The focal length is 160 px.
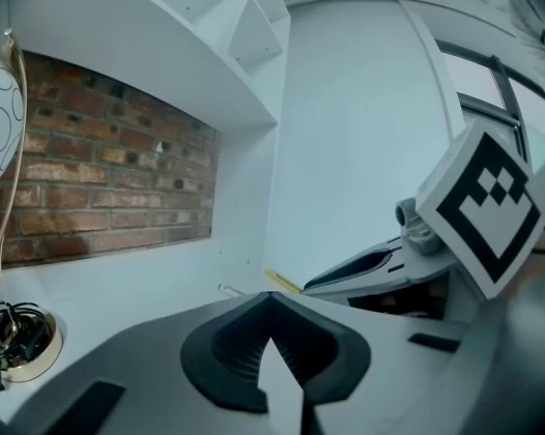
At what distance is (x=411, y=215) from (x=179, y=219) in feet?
1.98

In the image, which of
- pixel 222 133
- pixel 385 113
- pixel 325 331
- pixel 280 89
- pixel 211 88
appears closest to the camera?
pixel 325 331

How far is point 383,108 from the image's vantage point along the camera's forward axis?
0.37 metres

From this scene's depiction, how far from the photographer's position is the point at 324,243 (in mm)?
445

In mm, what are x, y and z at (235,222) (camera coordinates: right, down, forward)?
(-129, 17, 539)

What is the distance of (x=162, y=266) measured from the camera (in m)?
0.39

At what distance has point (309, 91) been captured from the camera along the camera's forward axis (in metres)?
0.43

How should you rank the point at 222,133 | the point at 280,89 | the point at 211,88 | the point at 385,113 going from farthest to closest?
the point at 222,133 → the point at 280,89 → the point at 385,113 → the point at 211,88

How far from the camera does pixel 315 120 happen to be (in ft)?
1.41

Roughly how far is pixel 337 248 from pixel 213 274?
37.8 cm

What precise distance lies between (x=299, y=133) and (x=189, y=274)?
553mm

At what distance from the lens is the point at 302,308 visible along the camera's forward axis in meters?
0.08

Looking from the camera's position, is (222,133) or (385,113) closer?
(385,113)

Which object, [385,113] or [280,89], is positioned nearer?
[385,113]

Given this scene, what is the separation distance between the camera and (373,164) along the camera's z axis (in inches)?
15.31

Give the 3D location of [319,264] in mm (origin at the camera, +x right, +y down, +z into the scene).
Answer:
(142, 142, 453)

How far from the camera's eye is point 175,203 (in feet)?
1.60

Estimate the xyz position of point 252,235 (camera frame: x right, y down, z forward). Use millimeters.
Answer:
(-67, 61, 517)

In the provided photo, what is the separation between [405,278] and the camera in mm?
71

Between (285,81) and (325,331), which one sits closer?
(325,331)

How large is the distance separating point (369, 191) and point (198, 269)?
22.50 inches

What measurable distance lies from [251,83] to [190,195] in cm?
42.6

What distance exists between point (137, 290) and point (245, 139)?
0.56 m
